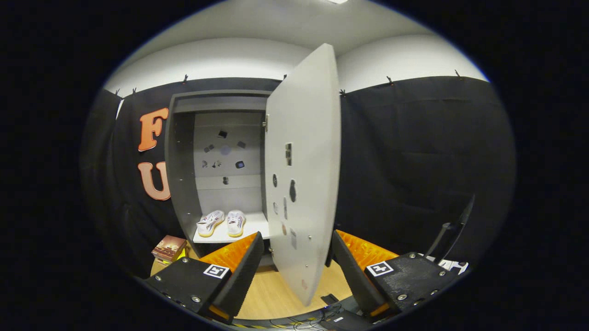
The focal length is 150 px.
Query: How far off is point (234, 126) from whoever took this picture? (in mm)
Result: 714 mm
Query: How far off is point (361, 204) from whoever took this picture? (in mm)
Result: 1078 mm
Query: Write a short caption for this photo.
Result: A robot's gripper faces an open grey cabinet with a pair of white shoes inside.
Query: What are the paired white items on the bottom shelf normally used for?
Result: Wearing on the feet
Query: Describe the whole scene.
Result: A wide fisheye view shows a tall grey cabinet with its door open, dark stickers on its back panel and door, and a pair of white shoes at the bottom. Black curtains hang around it, with large orange letters on the left. Two dark gripper jaws with orange parts and black-and-white markers reach in from the bottom of the view.
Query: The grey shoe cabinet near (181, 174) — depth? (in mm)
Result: 472 mm
